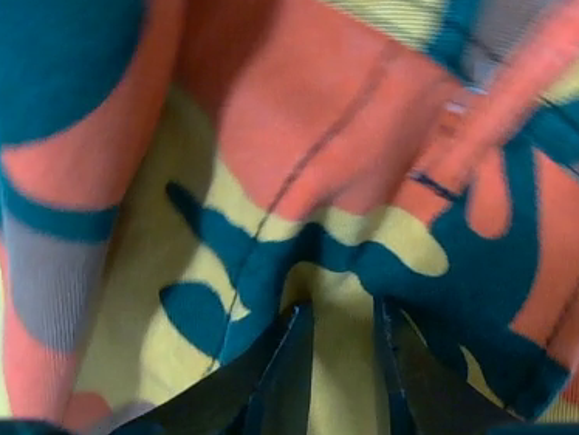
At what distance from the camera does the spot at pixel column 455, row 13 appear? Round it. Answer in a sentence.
The distance between the camera and the spot at pixel column 455, row 13 comes out to 11 cm.
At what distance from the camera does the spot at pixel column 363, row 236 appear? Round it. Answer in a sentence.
The distance between the camera and the spot at pixel column 363, row 236 comes out to 13 cm.
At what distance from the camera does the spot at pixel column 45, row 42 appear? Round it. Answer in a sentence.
The distance between the camera and the spot at pixel column 45, row 42 comes out to 12 cm.
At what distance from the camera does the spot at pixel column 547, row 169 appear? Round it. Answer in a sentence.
The distance between the camera and the spot at pixel column 547, row 169 comes out to 11 cm.
